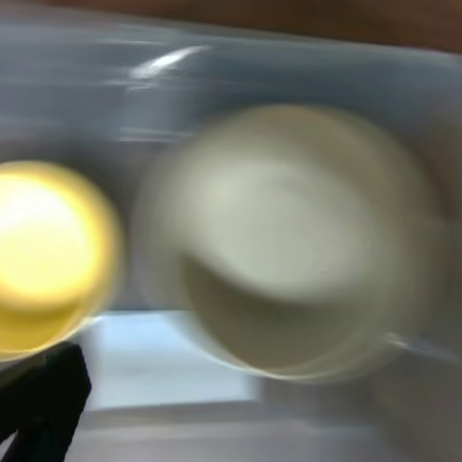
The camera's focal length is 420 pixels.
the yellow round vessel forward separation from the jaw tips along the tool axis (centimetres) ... 19.8
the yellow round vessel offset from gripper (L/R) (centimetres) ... 20.7 left
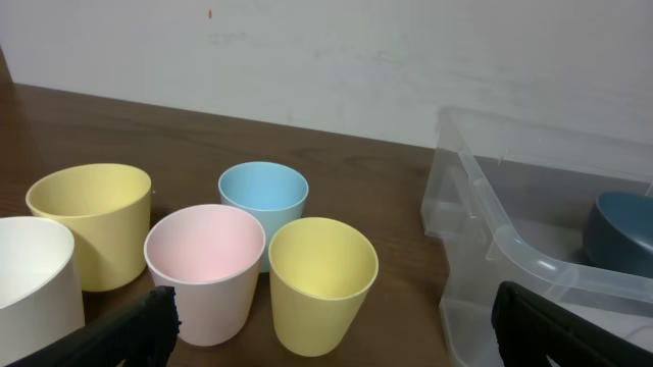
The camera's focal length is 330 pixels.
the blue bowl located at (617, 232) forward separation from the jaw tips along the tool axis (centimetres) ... 20.6
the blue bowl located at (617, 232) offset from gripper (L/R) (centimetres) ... 29.3 right
